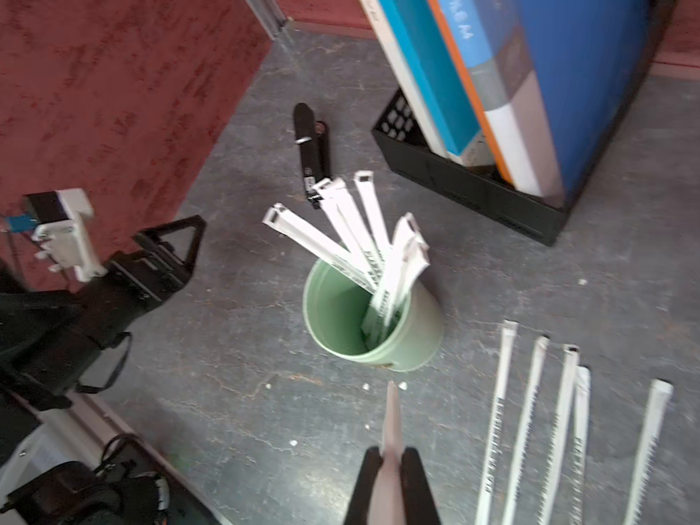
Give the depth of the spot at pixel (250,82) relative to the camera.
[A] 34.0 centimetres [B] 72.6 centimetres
[B] 72.6 centimetres
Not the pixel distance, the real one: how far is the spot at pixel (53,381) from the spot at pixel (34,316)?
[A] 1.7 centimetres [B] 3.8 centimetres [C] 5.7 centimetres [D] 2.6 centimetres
[C] 5.7 centimetres
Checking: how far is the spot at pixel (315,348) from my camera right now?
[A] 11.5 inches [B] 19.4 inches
[B] 19.4 inches
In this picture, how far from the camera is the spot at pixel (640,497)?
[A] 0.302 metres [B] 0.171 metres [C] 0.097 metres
[A] 0.302 metres
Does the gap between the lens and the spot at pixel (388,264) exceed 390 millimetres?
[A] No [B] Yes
[A] No
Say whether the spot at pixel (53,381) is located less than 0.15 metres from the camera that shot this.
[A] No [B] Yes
[A] No
